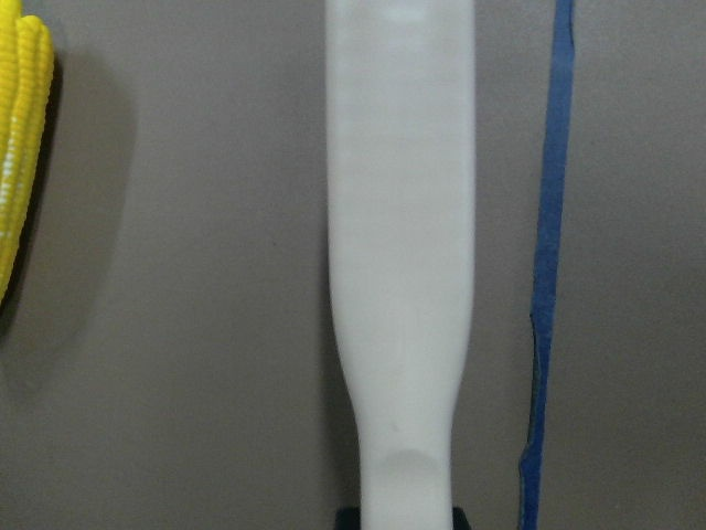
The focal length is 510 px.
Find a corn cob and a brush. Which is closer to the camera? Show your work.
Corn cob: pixel (22, 131), depth ≈ 25.4 cm
Brush: pixel (404, 221), depth ≈ 12.8 cm
Compare the depths: 12.8 < 25.4
Closer to the camera: brush
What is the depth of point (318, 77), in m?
0.249
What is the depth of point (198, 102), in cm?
26.1
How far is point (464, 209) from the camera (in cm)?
13.1
